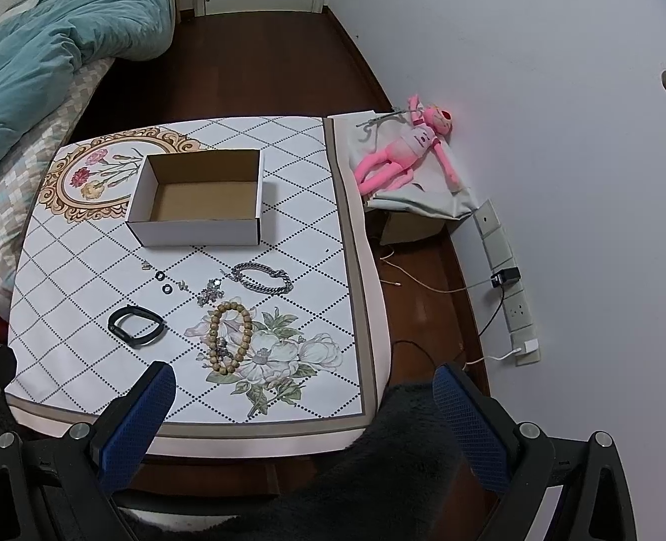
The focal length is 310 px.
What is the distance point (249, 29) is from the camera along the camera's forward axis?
57.39 inches

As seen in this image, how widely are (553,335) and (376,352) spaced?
48.8cm

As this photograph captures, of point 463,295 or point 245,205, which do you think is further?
point 463,295

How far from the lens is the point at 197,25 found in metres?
1.43

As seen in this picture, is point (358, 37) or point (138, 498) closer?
point (138, 498)

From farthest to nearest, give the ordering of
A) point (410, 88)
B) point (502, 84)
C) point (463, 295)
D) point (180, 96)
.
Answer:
point (180, 96)
point (410, 88)
point (463, 295)
point (502, 84)

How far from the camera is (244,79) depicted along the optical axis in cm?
122.1

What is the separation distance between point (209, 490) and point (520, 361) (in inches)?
34.66

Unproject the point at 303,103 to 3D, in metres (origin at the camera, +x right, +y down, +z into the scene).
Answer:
(-0.115, -0.733, 1.211)

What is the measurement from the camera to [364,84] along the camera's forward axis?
1363mm

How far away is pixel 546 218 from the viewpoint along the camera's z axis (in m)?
0.57

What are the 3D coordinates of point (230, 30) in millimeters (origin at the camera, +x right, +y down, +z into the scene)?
(-596, -1517, 1429)

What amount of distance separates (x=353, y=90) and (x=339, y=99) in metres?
0.13

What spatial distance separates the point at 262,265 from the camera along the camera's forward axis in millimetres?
415

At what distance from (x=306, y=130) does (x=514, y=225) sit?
54.5 centimetres

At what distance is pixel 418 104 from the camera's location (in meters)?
0.88

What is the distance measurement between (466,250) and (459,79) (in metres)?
0.52

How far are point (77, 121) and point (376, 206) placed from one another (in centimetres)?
82.8

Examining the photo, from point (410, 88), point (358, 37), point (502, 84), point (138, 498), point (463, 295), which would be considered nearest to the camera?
point (138, 498)

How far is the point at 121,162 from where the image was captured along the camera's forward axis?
436 millimetres

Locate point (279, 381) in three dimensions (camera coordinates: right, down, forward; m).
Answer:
(-0.065, 0.138, 0.364)

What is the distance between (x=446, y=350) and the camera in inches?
35.27
